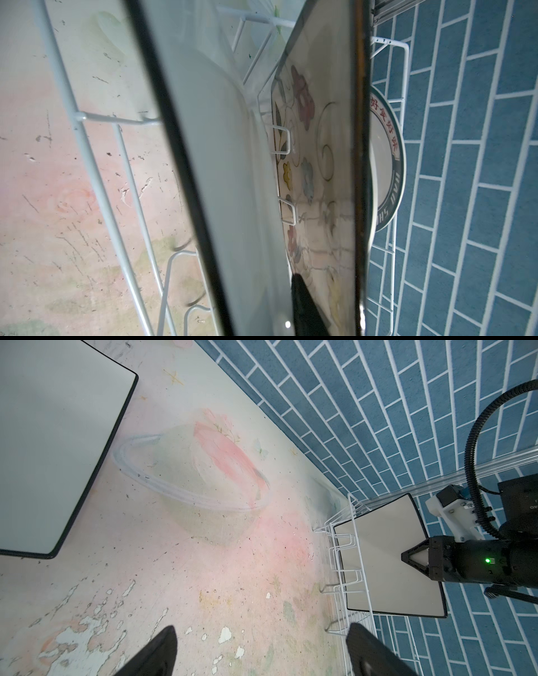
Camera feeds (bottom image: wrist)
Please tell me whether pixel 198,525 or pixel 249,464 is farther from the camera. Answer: pixel 249,464
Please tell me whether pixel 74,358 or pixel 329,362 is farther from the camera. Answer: pixel 329,362
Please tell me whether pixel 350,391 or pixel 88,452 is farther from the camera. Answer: pixel 350,391
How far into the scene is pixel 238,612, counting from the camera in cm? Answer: 28.5
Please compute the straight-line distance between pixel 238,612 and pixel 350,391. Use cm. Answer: 50.7
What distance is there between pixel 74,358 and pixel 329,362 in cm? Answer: 42.1
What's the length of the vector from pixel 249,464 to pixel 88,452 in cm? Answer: 24.8
